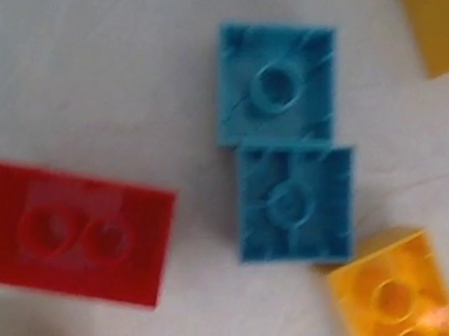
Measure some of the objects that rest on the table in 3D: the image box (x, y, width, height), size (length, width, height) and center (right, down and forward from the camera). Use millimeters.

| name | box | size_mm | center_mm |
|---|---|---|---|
| blue toy brick | [218, 24, 117, 124] | [31, 31, 22] | [14, -21, 164] |
| blue toy brick | [237, 145, 116, 118] | [31, 31, 20] | [19, 11, 164] |

